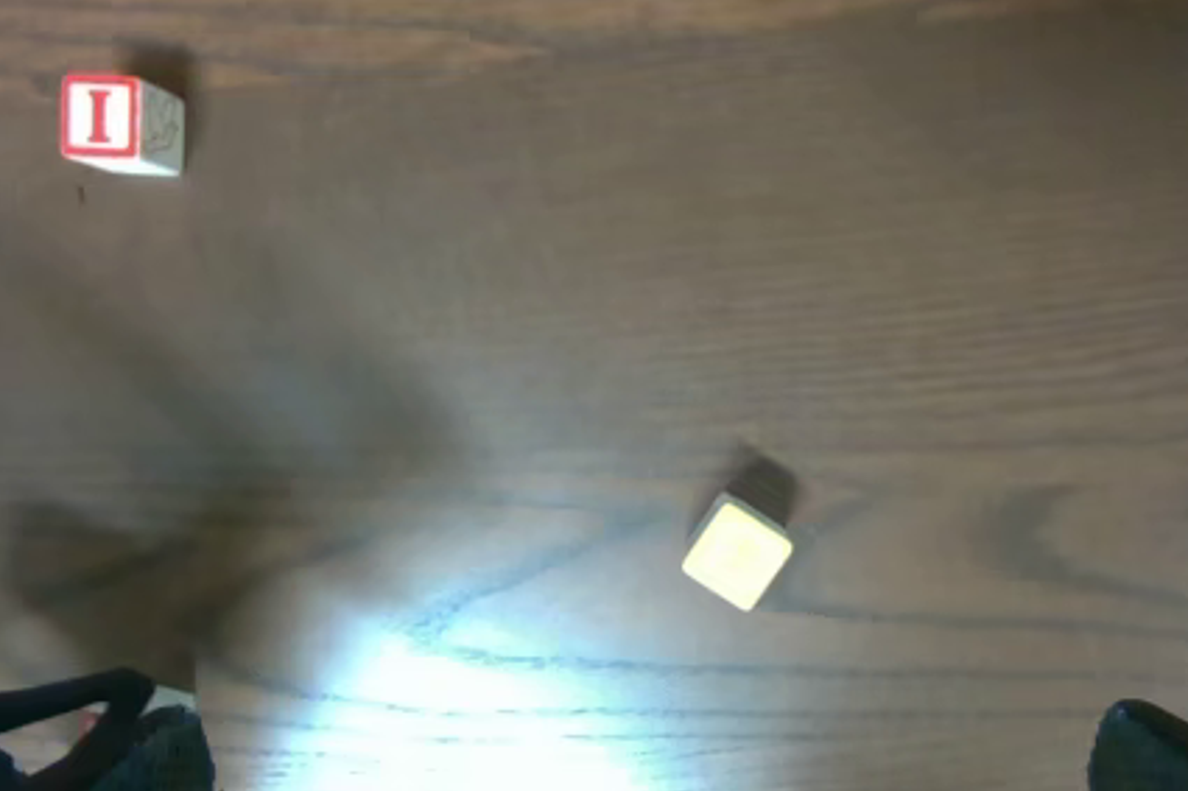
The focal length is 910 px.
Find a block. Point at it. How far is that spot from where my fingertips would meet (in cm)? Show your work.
Where the fingertips would meet: pixel (638, 774), depth ≈ 9.5 cm
Block: pixel (118, 110), depth ≈ 32.7 cm
Forward = object depth - fingertip depth = 32.7 - 9.5 = 23.2 cm
Right of the fingertips ≈ -18.9 cm
Down from the fingertips ≈ -15.5 cm
Distance = sqrt(forward^2 + right^2 + down^2) = sqrt(23.2^2 + (-18.9)^2 + (-15.5)^2) = 33.7 cm
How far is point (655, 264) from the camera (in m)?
0.352
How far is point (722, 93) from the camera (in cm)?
34.5
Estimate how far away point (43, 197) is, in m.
0.363
